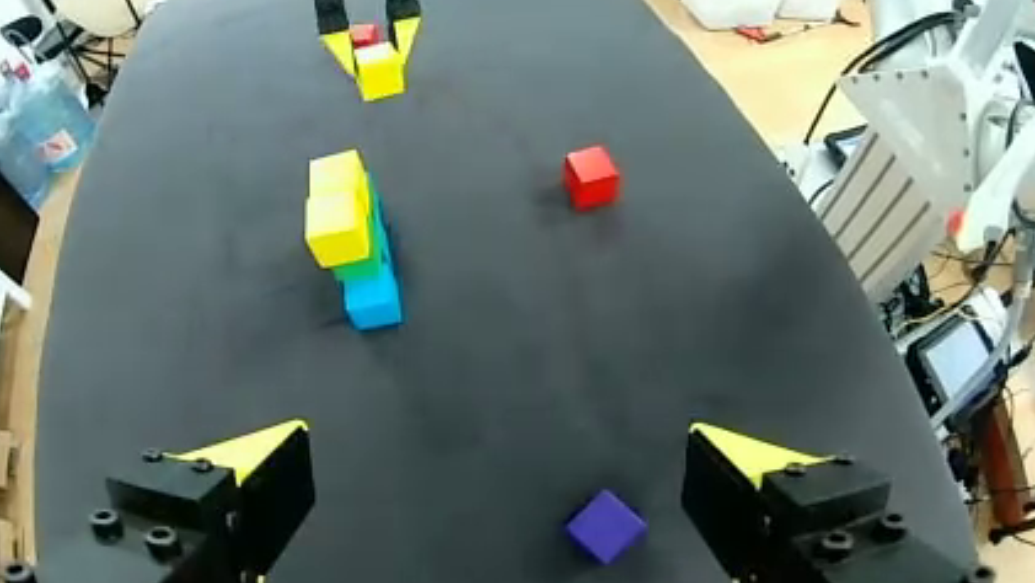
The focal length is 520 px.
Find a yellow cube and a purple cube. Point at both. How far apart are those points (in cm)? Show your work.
Yellow cube: at (333, 217), depth ≈ 27.8 cm
Purple cube: at (606, 527), depth ≈ 23.4 cm
Difference across the image ≈ 21.8 cm
Depth difference = 27.8 − 23.4 = 4.4 cm
Straight-line distance = √(difference across the image² + depth difference²) = √(21.8² + 4.4²) = 22.2 cm
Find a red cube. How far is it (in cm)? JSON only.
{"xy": [588, 168], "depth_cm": 36.7}
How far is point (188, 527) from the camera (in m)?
0.061
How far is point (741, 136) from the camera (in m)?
0.422
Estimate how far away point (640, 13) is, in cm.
53.5
